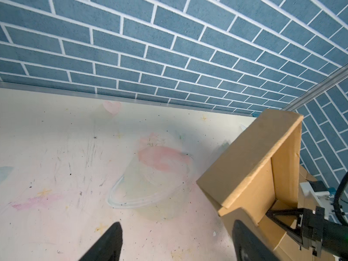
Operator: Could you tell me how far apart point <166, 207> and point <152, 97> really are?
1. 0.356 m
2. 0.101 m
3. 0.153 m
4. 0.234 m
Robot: 1.
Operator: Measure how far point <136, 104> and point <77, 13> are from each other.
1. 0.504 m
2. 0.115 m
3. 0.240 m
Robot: 3.
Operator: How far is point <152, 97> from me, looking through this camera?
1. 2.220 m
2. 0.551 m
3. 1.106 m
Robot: 2.
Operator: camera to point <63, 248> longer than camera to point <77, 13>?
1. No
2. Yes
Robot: 1.
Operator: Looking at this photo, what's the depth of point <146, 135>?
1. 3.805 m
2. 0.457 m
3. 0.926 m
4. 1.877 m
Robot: 2.
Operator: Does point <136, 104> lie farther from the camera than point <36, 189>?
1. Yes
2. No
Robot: 1.
